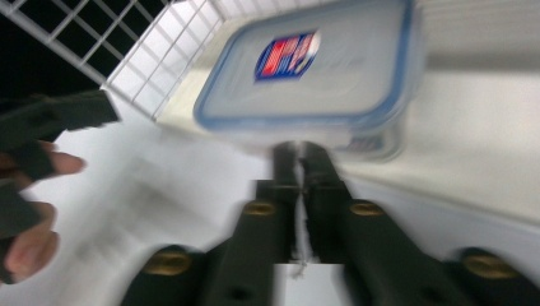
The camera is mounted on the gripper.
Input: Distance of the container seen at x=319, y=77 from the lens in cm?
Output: Close to 14.2 cm.
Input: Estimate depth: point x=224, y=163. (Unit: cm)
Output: Point x=224, y=163 sits about 23.3 cm away.
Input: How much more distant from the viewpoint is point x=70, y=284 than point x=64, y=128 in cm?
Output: That's about 5.1 cm.
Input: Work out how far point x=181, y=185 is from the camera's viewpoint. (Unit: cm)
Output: It's about 24.3 cm away.
